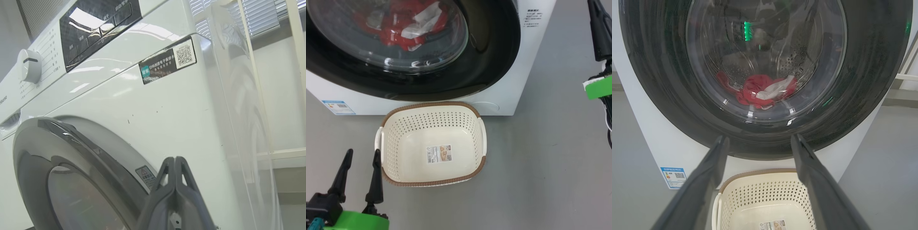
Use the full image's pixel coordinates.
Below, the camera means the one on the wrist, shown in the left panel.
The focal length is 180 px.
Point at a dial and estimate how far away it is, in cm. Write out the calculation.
Position in the image: (29, 65)
Edge pixels: (27, 81), (31, 51)
Span in the image = √((31 − 27)² + (81 − 51)²) = 30 px
Physical span ≈ 5.2 cm
Depth = focal length × physical span ÷ span in the image = 180 × 5.2 ÷ 30 = 31.2 cm
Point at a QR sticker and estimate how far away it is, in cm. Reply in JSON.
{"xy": [167, 61], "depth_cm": 16.9}
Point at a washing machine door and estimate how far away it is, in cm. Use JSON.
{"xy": [40, 147], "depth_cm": 25.2}
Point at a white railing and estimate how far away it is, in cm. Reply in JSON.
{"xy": [305, 92], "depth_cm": 69.5}
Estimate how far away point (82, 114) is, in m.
0.248
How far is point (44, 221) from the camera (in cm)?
41.9
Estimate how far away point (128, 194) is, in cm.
18.8
